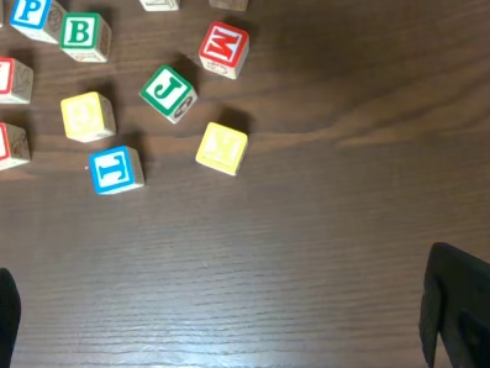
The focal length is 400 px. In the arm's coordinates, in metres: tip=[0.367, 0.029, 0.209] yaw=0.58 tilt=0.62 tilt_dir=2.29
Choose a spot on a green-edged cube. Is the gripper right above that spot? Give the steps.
Green-edged cube: pixel (84, 45)
Where the gripper would land: (237, 241)
Gap right in the image ≈ -0.116 m
Gap up in the image ≈ 0.149 m
Image right, in the arm's axes = (cos(yaw), sin(yaw)) = (cos(0.58), sin(0.58)) = (0.836, 0.548)
Image up, in the arm's axes = (-sin(yaw), cos(yaw)) = (-0.548, 0.836)
Move = gap right · image right + gap up · image up = -0.116 · (0.836, 0.548) + 0.149 · (-0.548, 0.836) = (-0.179, 0.061) m
Goal = tip + move = (0.367, 0.029) + (-0.179, 0.061) = (0.188, 0.090) m
Length of the move = √((-0.179)² + 0.061²) = 0.189 m
Lined up (within 0.02 m)? 0.189 ≥ 0.02, so no
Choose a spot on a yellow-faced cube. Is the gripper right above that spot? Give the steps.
Yellow-faced cube: pixel (225, 141)
Where the gripper would land: (237, 241)
Gap right in the image ≈ -0.008 m
Gap up in the image ≈ 0.072 m
Image right, in the arm's axes = (cos(yaw), sin(yaw)) = (cos(0.58), sin(0.58)) = (0.836, 0.548)
Image up, in the arm's axes = (-sin(yaw), cos(yaw)) = (-0.548, 0.836)
Move = gap right · image right + gap up · image up = -0.008 · (0.836, 0.548) + 0.072 · (-0.548, 0.836) = (-0.046, 0.056) m
Goal = tip + move = (0.367, 0.029) + (-0.046, 0.056) = (0.321, 0.085) m
Length of the move = √((-0.046)² + 0.056²) = 0.072 m
Lined up (within 0.02 m)? 0.072 ≥ 0.02, so no
